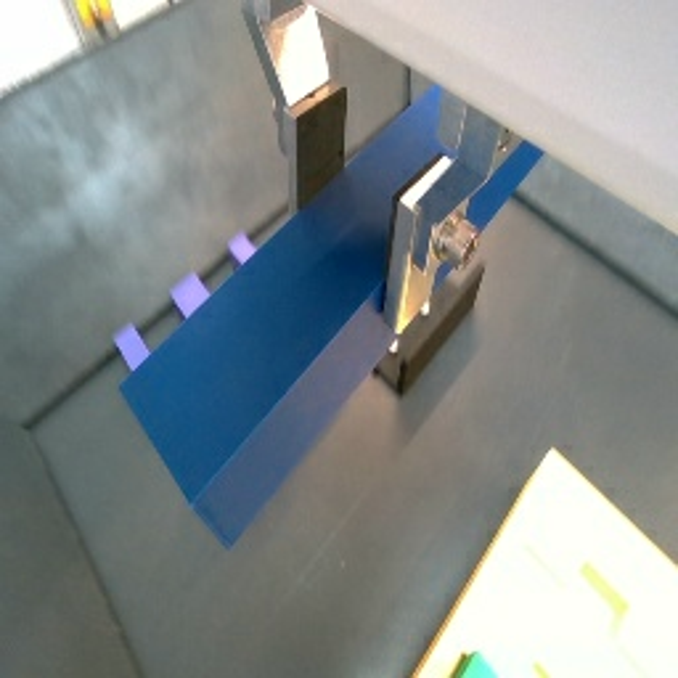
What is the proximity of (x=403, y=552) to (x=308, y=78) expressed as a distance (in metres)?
0.28

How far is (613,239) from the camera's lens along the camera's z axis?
1.503 feet

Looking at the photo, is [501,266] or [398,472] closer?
[398,472]

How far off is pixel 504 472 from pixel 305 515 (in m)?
0.18

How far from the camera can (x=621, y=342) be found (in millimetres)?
421

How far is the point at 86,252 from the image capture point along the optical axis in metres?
0.41

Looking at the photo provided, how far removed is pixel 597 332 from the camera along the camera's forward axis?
1.402 feet

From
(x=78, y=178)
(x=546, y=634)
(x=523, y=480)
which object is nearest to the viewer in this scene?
(x=546, y=634)

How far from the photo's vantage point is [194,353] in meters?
0.13

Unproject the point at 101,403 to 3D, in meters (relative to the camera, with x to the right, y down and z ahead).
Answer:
(-0.226, 0.046, 0.407)

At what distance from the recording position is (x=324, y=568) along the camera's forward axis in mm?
335

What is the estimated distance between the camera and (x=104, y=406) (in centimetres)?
40.5

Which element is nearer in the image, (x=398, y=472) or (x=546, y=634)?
(x=546, y=634)

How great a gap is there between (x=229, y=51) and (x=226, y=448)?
1.466 ft

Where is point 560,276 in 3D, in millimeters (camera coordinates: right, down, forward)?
(257, -55, 461)

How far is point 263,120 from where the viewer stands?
49.0cm

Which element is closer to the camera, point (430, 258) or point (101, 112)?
point (430, 258)

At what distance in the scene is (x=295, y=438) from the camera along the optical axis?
0.483 feet

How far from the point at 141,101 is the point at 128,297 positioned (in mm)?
152

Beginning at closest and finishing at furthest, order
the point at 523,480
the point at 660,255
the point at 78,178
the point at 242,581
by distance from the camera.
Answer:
the point at 242,581 < the point at 523,480 < the point at 78,178 < the point at 660,255

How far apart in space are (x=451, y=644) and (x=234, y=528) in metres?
0.19

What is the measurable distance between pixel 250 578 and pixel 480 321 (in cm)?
29.4

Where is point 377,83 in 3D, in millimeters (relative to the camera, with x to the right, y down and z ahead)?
(65, -271, 576)
